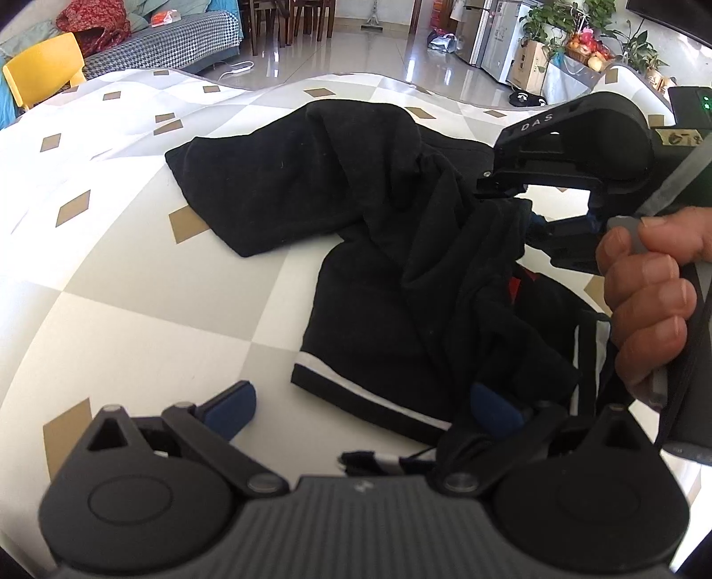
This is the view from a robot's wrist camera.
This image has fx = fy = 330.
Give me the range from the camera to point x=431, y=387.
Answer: 15.2 cm
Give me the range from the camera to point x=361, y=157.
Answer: 18.3 cm
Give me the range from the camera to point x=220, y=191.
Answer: 23.1 cm
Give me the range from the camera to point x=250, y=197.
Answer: 22.4 cm
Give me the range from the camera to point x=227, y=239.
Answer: 21.6 cm
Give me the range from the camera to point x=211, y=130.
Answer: 34.8 cm
